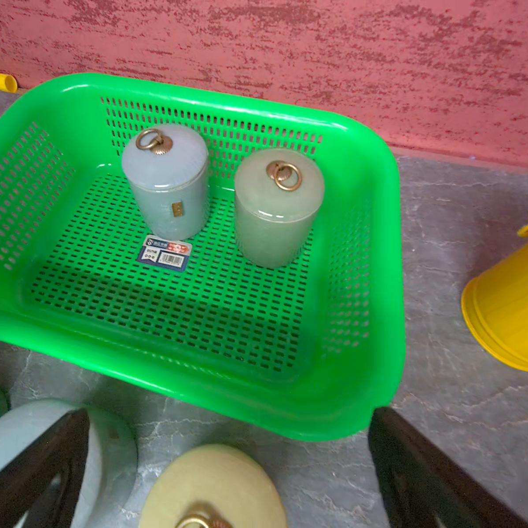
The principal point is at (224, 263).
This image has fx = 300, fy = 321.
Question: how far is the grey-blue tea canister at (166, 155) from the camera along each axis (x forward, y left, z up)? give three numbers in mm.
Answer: (264, 51, 86)

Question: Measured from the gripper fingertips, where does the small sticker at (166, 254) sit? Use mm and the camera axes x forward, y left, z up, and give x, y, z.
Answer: (231, 64, 55)

